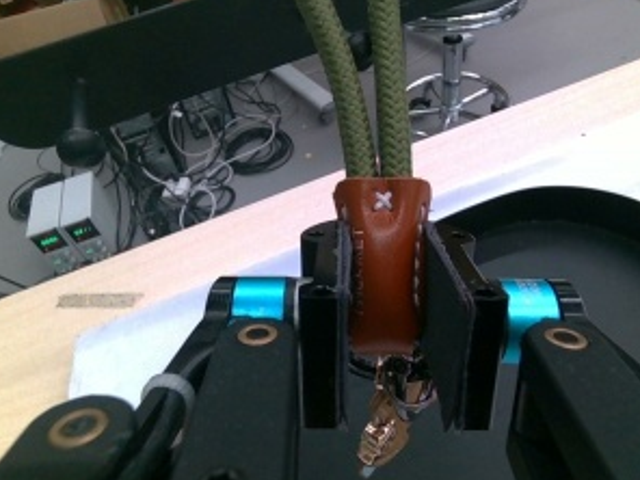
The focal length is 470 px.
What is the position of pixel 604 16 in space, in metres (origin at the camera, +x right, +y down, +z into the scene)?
(1.122, -0.883, 1.795)

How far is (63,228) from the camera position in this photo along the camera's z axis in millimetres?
1368

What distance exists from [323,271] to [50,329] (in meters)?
0.332

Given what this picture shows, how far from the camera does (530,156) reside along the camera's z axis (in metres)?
0.348

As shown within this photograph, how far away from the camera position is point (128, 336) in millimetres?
300

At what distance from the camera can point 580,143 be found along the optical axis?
1.141 ft

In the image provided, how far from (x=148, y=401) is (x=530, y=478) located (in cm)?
5.6

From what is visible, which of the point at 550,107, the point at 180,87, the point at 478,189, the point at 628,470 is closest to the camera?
the point at 628,470

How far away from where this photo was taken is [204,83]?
0.138 metres

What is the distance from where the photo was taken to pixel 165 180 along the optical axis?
1491mm

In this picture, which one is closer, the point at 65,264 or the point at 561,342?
the point at 561,342

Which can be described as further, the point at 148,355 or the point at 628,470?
the point at 148,355

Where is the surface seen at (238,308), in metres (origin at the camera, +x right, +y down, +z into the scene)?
(-0.014, 0.012, 0.082)

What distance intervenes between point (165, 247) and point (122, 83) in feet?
0.859

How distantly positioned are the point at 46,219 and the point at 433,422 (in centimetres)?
145.2

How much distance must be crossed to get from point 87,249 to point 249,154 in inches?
22.57

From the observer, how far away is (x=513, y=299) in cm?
7.8

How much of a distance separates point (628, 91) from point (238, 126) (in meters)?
1.404

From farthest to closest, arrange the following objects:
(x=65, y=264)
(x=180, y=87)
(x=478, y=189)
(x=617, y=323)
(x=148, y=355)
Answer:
1. (x=65, y=264)
2. (x=478, y=189)
3. (x=148, y=355)
4. (x=617, y=323)
5. (x=180, y=87)

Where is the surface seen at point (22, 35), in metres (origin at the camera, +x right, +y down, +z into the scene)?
(-1.202, -0.827, 1.933)

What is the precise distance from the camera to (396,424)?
10.4 centimetres

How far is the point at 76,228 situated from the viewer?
1379 mm

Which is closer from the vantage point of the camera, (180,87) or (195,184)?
(180,87)
